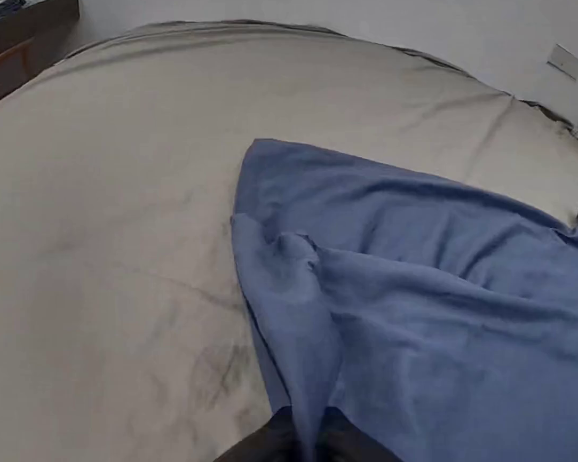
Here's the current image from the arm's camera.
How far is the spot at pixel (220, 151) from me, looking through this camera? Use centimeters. 32.1
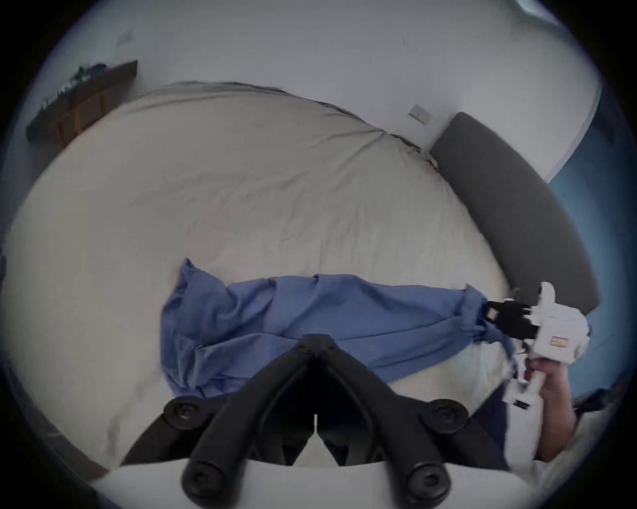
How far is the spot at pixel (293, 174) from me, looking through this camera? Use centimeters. 37.6
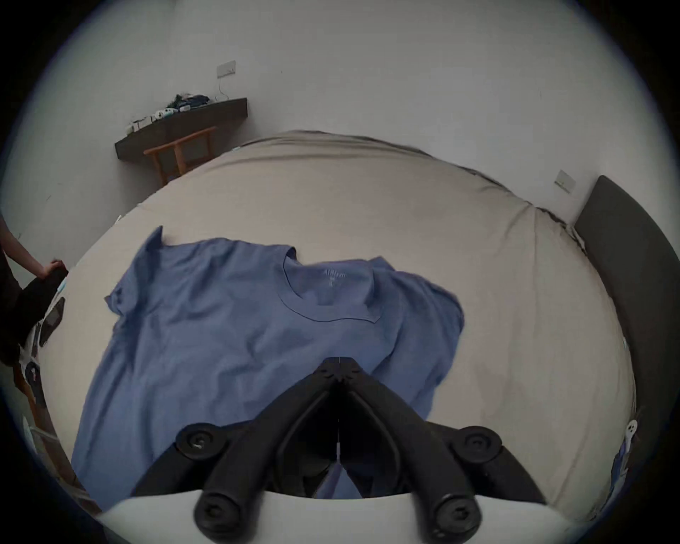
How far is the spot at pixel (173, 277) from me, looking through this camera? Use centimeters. 23.1
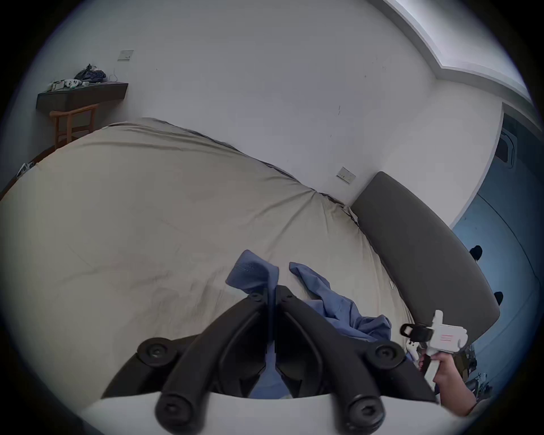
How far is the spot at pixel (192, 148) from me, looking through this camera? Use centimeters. 76.5
